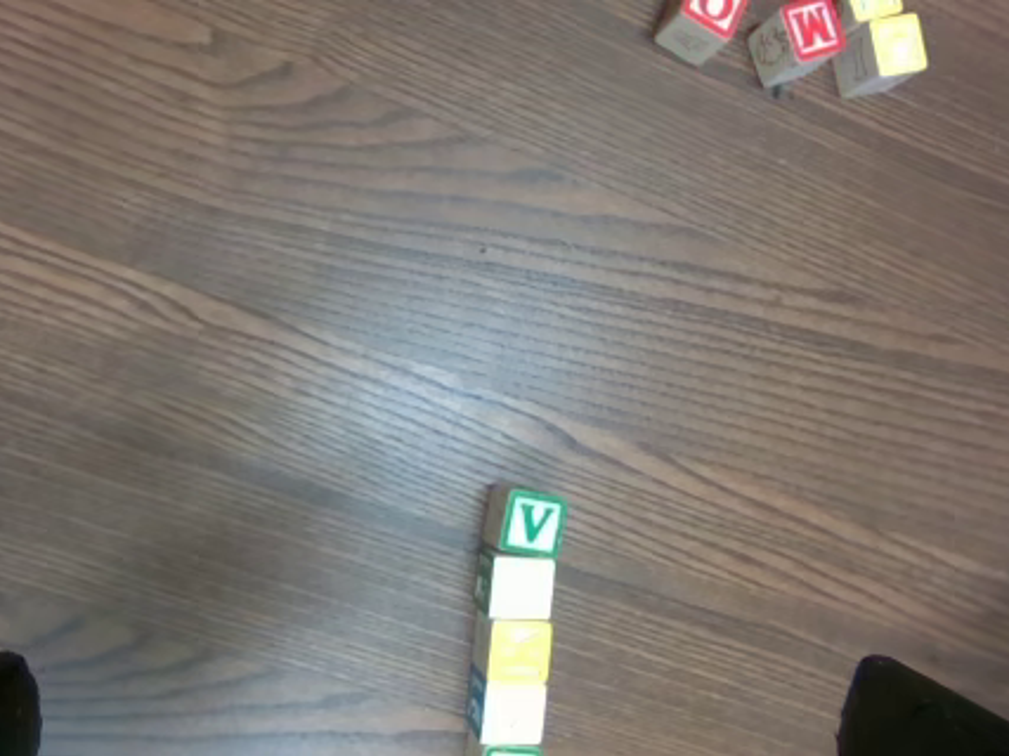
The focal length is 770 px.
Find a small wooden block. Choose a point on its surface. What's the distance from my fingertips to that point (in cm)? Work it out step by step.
Where the fingertips would meet: pixel (420, 698), depth ~ 9.5 cm
Small wooden block: pixel (516, 579), depth ~ 36.5 cm
Ahead = object depth - fingertip depth = 36.5 - 9.5 = 27.0 cm
Right of the fingertips ~ 4.3 cm
Down from the fingertips ~ 3.9 cm
Straight-line distance = sqrt(ahead**2 + right**2 + down**2) = sqrt(27.0**2 + 4.3**2 + 3.9**2) = 27.6 cm
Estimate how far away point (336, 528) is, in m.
0.379
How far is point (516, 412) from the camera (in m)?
0.395
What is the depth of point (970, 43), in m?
0.446
